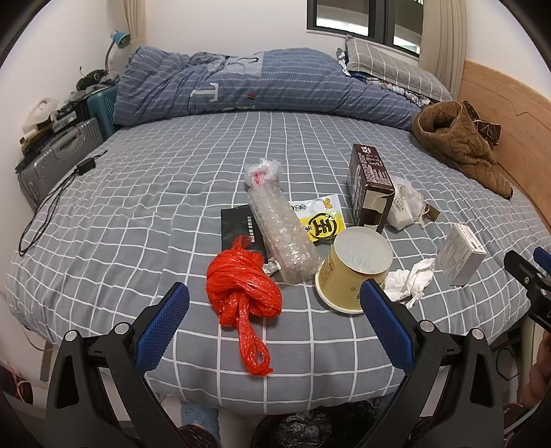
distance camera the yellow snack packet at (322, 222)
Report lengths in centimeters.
Roughly 29.9cm from the viewpoint.
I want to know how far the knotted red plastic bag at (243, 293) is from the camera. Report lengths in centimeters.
About 19.6cm from the camera.
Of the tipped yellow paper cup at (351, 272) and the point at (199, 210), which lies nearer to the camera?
The tipped yellow paper cup at (351, 272) is in front.
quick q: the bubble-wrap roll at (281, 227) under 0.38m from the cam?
yes
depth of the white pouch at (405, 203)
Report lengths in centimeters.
Roughly 31.7cm from the viewpoint.
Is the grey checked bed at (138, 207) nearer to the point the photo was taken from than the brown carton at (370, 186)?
no
